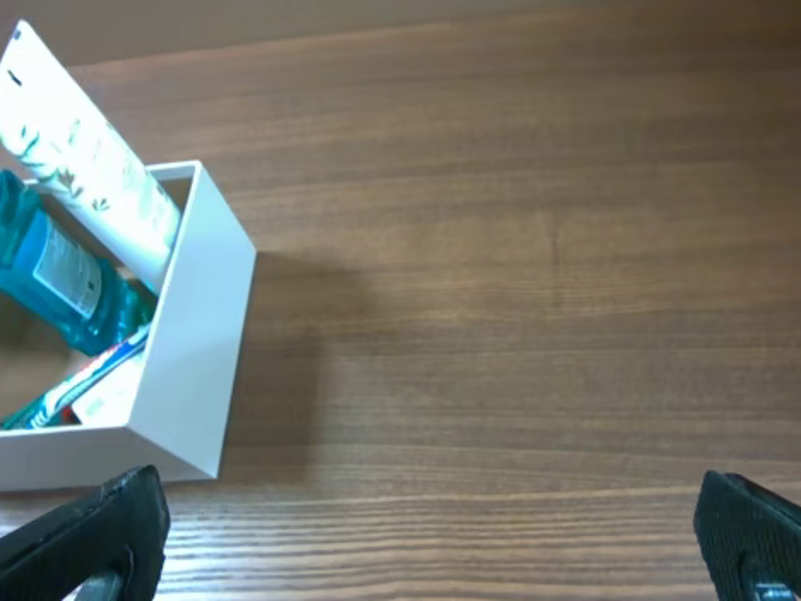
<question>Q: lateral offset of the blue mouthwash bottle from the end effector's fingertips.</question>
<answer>left by 25.5 cm</answer>
